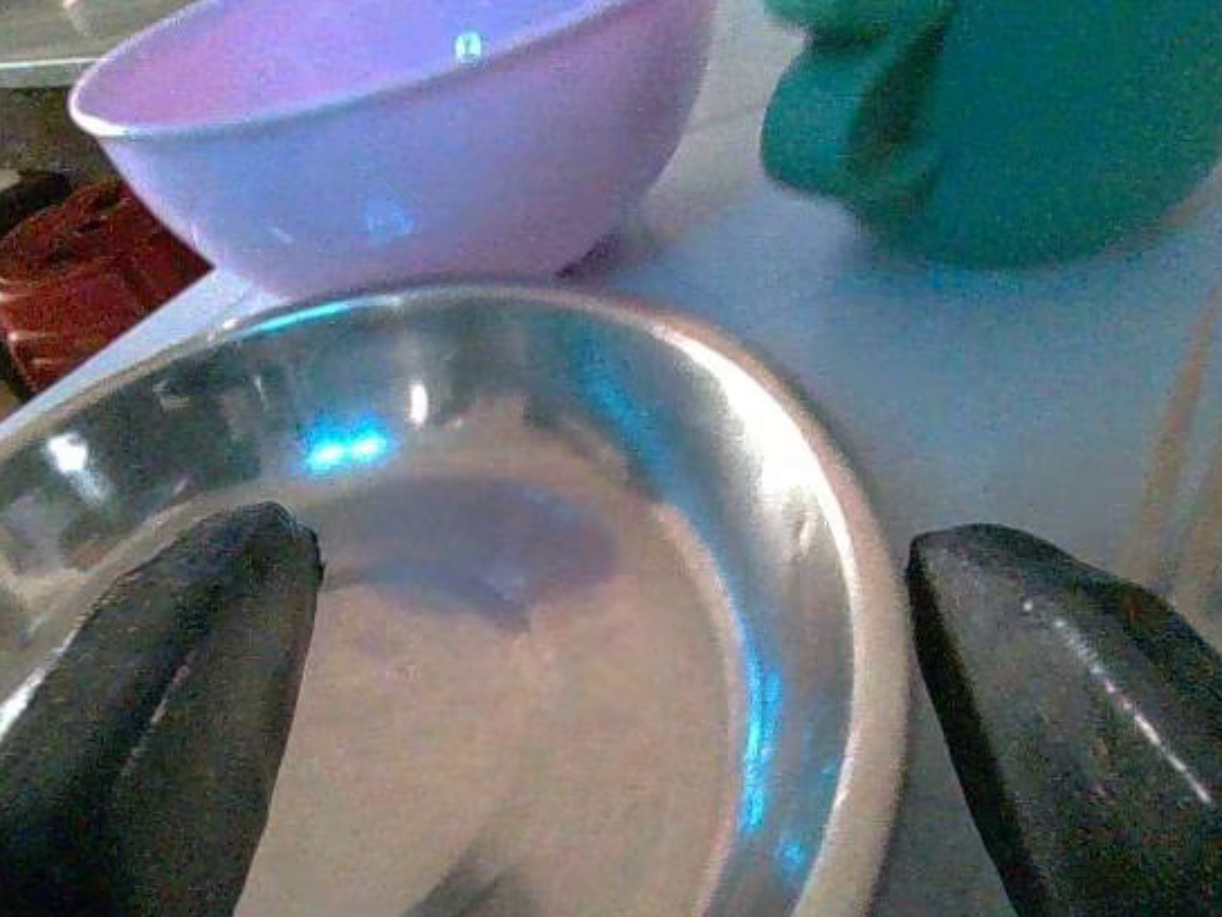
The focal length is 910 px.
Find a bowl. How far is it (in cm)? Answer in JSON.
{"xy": [407, 138], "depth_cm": 15.9}
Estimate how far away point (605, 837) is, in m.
0.112
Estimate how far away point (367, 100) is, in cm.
15.2
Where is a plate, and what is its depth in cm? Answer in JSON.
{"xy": [524, 677], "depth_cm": 13.4}
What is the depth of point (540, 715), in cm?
12.8
